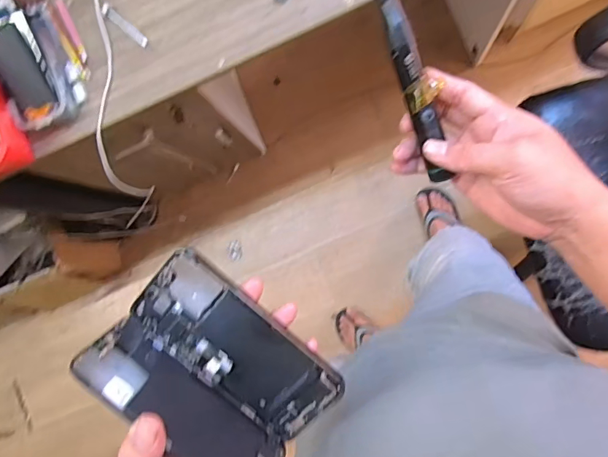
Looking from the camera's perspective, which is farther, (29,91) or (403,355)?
(29,91)

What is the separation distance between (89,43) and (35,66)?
104 mm

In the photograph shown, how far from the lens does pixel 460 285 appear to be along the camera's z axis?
23.70 inches

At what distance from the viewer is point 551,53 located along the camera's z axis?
1318 mm

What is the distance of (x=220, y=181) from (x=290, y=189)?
0.24 meters

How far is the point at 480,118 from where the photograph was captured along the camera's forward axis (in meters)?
0.35

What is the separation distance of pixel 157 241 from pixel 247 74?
64.8cm

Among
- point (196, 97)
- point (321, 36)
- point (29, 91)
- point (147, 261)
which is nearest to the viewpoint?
point (29, 91)

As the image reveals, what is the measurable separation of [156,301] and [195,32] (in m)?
0.57

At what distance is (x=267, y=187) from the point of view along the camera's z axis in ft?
4.84

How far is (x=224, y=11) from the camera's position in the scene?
73.3 centimetres

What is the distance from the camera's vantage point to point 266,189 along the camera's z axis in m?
1.48

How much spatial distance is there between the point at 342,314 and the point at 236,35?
0.91 meters

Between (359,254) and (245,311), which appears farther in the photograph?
(359,254)

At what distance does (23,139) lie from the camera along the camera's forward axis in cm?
73.6

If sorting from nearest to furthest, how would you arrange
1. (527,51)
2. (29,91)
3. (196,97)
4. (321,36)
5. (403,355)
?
(403,355) < (29,91) < (196,97) < (321,36) < (527,51)

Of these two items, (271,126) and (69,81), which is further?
(271,126)

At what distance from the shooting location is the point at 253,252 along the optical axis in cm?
146.6

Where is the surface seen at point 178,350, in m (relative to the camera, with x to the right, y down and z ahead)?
(-0.095, 0.093, 0.331)

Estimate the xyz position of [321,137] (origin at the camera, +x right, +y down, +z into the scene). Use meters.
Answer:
(0.055, -0.285, 1.381)

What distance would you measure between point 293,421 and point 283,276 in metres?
1.08

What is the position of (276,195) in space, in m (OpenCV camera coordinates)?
(-0.092, -0.111, 1.472)

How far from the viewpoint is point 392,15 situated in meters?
0.34
